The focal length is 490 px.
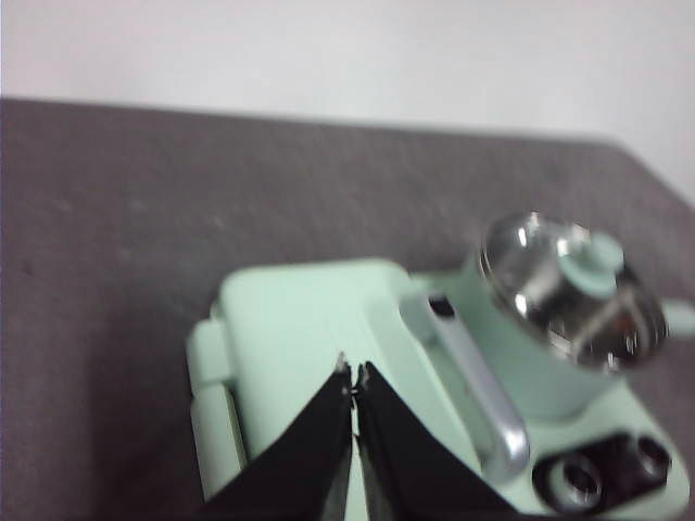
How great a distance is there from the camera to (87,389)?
1.213 ft

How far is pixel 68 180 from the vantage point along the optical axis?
1.671 ft

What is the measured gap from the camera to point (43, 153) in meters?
0.526

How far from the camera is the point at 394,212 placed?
0.637 meters

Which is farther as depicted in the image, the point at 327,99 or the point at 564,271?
the point at 327,99

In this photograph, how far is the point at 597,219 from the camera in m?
0.778

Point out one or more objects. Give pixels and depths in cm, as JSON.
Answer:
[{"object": "flat griddle cover", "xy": [303, 335], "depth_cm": 35.2}]

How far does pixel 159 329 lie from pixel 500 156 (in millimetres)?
632

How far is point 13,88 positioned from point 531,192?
707 mm

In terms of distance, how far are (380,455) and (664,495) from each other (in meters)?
0.415

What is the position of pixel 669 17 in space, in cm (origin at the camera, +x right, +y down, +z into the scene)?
(55.1, -42.8, 86.5)

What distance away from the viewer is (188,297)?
451 mm

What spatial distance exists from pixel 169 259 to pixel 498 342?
31.1 centimetres

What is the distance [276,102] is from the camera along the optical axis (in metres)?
0.706

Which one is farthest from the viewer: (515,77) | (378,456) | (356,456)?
(515,77)

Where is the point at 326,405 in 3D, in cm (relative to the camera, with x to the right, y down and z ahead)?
(-0.6, 2.8, 9.6)

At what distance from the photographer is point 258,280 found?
377mm

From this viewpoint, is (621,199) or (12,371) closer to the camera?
(12,371)
